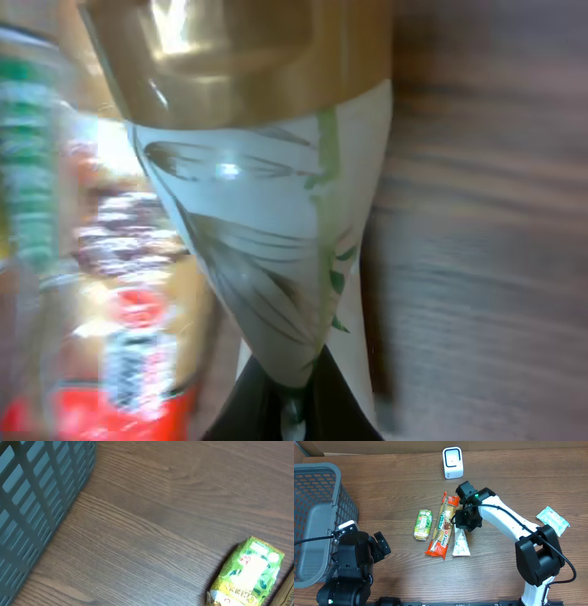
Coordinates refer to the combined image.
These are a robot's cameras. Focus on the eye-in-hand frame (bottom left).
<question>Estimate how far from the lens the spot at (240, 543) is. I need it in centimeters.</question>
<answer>Estimated at 43cm.</answer>
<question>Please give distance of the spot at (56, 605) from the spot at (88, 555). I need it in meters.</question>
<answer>roughly 0.09m</answer>
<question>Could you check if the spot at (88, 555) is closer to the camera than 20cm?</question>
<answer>Nope</answer>
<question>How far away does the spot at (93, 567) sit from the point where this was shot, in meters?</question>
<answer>I'd estimate 0.38m.</answer>
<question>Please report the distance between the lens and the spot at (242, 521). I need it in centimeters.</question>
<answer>It's 45cm away.</answer>
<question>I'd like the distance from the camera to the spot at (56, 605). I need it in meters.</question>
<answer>Approximately 0.35m.</answer>
